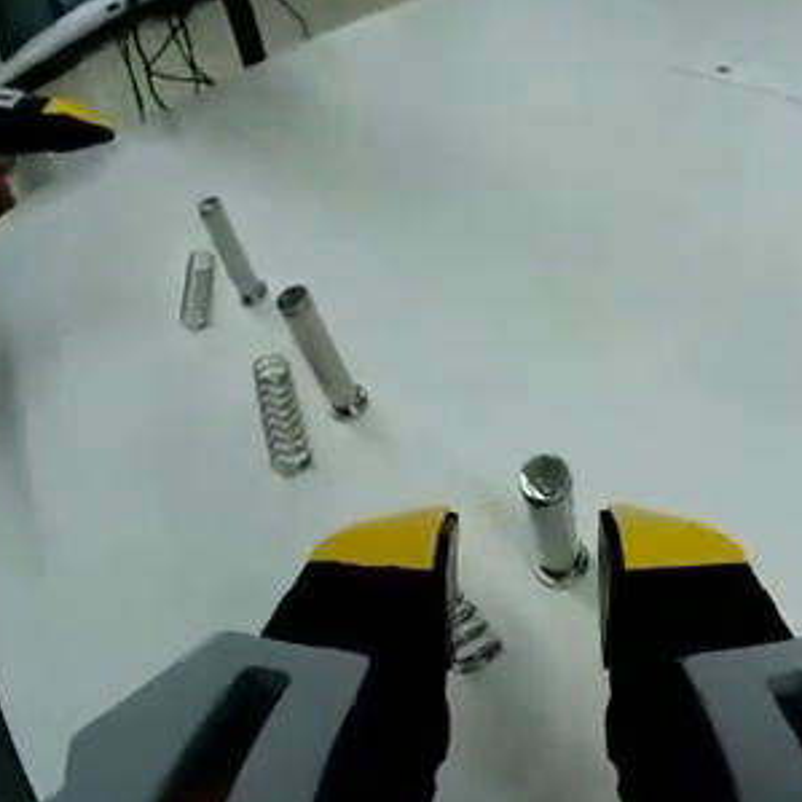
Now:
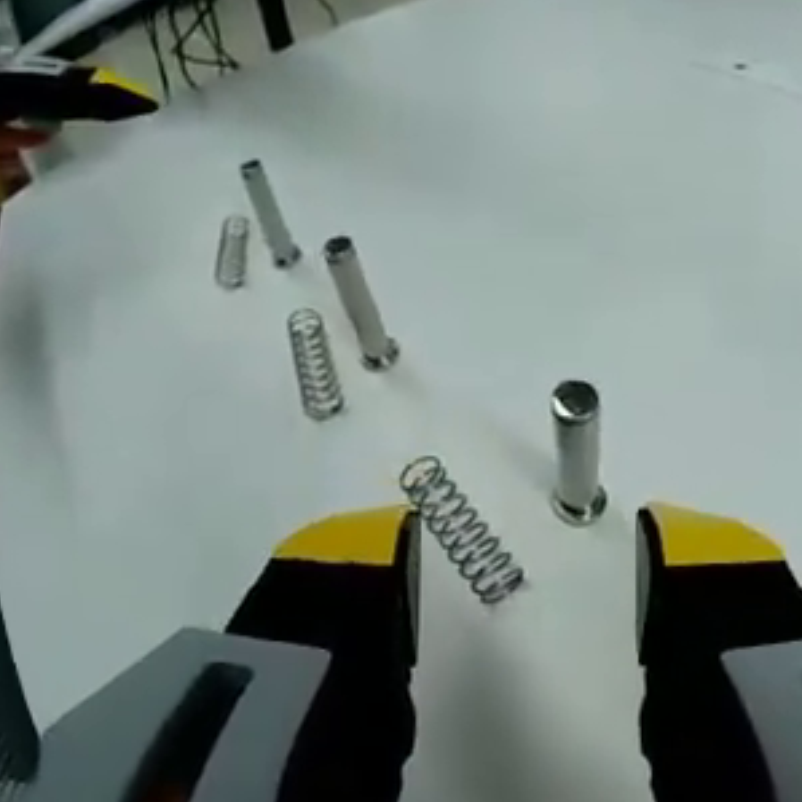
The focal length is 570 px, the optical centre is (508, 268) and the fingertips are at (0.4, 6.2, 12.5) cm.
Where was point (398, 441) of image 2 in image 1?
[369, 497]
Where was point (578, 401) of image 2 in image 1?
[548, 479]
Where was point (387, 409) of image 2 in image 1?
[357, 462]
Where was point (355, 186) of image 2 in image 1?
[325, 213]
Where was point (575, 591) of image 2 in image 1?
[557, 656]
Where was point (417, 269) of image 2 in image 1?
[386, 305]
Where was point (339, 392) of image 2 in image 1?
[307, 445]
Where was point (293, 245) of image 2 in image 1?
[259, 282]
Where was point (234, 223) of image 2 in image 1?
[200, 258]
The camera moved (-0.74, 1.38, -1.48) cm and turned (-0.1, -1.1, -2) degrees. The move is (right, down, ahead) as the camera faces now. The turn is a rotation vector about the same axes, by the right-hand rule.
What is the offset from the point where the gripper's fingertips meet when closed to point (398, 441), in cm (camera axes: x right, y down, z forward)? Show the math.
Same point in image 1: (369, 497)
Lens distortion: too large to triangulate
Depth by eye ~ 19.4 cm
Right of the camera ~ -3.9 cm
Down from the camera ~ 6.2 cm
From the fingertips = (right, down, depth) - fingertips = (-3.9, 6.2, 19.4) - (0.4, 6.2, 12.5) = (-4.3, 0.0, 6.9) cm
Between the fingers? no
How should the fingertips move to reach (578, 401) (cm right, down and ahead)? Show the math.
Same point in image 1: (548, 479)
Lens distortion: too large to triangulate
Depth by eye ~ 13.1 cm
Right of the camera = (x - centre x) * depth / focal length = (578 - 508) * 13.1 / 570 = 1.6 cm
Down from the camera = (y - centre y) * depth / focal length = (401 - 268) * 13.1 / 570 = 3.1 cm
From the fingertips = (right, down, depth) - fingertips = (1.6, 3.1, 13.1) - (0.4, 6.2, 12.5) = (1.2, -3.1, 0.6) cm
Between the fingers? no
